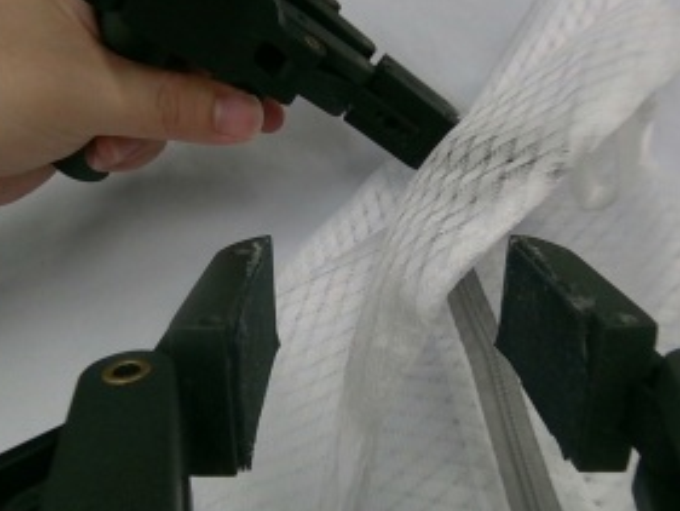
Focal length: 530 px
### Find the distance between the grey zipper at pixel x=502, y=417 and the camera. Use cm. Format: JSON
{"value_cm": 14.2}

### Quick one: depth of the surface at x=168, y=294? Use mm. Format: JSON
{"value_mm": 220}

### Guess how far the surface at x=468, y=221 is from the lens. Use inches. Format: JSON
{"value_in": 5.8}

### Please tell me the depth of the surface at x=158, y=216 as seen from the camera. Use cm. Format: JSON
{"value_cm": 24.7}

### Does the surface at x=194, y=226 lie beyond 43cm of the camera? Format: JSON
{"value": false}

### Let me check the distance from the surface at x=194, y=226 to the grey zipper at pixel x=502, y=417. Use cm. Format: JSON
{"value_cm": 15.4}

